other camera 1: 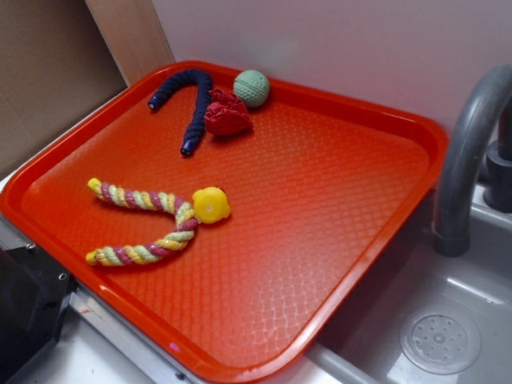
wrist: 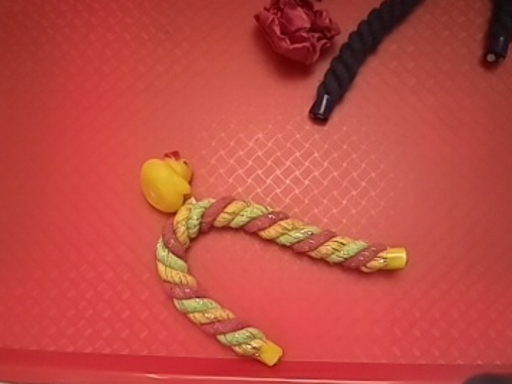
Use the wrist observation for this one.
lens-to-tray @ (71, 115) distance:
313 millimeters
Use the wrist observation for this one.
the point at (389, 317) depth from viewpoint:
285 millimeters
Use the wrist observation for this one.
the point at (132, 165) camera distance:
306 millimeters
